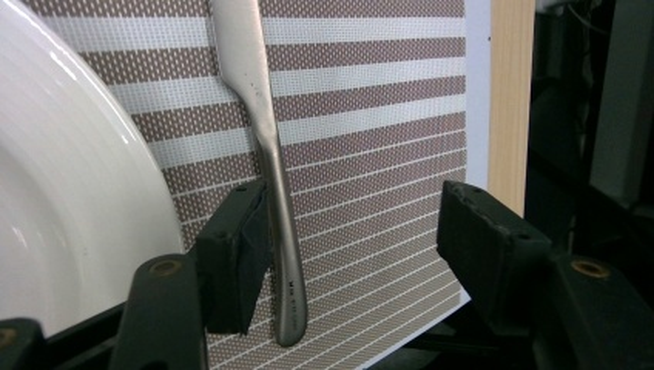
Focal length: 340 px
> Give me the range from the camera to the knife located at (266, 154). Give it in m.
0.15 meters
> The striped placemat located at (370, 116) from the knife located at (266, 154), distance? Give it in m.
0.06 meters
> How much farther away does the white plate located at (70, 191) sit than pixel (566, 270)? Give it in m.
0.03 meters
> Range to the striped placemat located at (370, 116)? Give it in m.
0.18 meters
